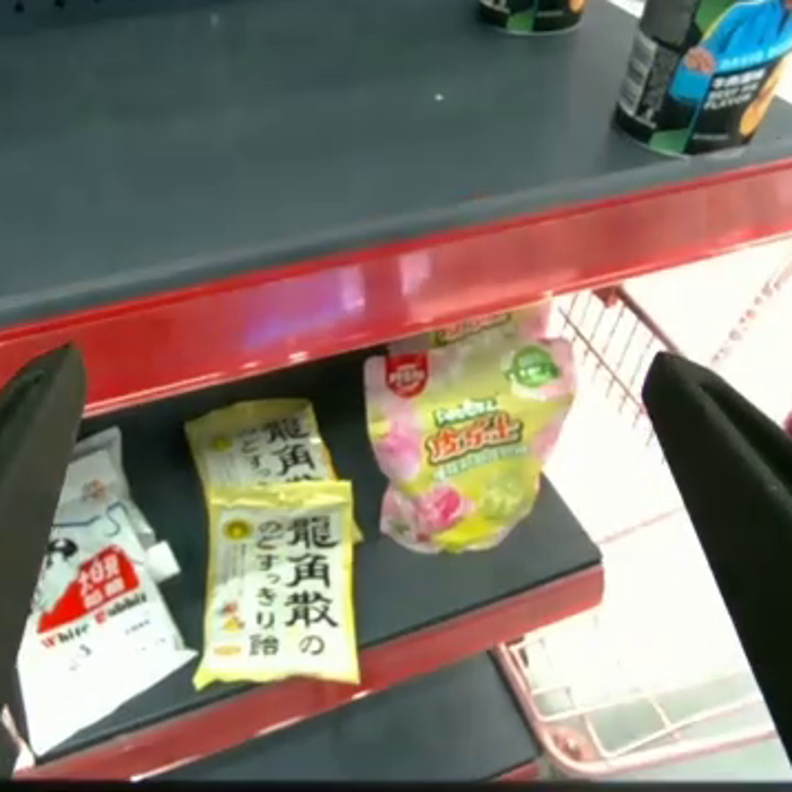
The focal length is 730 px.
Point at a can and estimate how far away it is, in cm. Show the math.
Pixel: (717, 40)
Endpoints: (636, 39), (775, 85)
Size in the image = √((775 - 636)² + (85 - 39)²) = 146 px
Real size ≈ 6.2 cm
Distance = focal length · real size / size in the image = 730 · 6.2 / 146 = 31.0 cm
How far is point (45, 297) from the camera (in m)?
0.27
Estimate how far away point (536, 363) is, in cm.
57.0
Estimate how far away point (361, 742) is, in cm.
91.3
